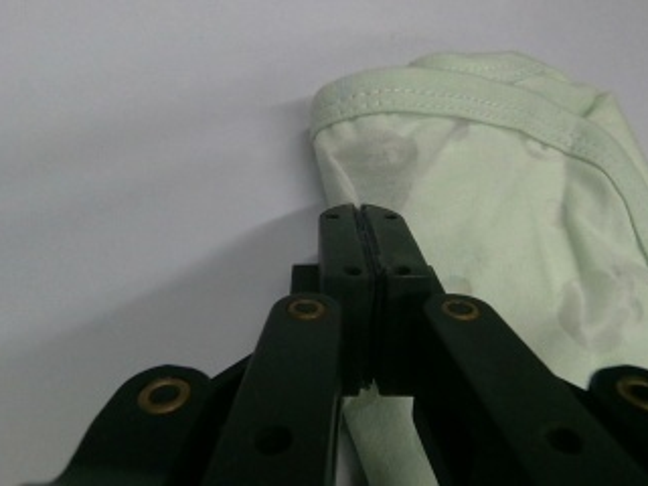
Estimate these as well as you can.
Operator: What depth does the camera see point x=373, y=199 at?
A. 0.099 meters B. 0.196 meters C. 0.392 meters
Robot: A
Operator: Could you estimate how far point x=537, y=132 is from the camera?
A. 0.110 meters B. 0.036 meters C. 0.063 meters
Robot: A
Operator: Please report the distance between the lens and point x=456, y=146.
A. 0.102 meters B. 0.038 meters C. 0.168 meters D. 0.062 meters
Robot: A
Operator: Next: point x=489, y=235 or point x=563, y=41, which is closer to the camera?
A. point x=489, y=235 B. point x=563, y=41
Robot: A
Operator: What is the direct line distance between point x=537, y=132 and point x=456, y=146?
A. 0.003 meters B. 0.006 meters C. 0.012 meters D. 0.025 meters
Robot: D
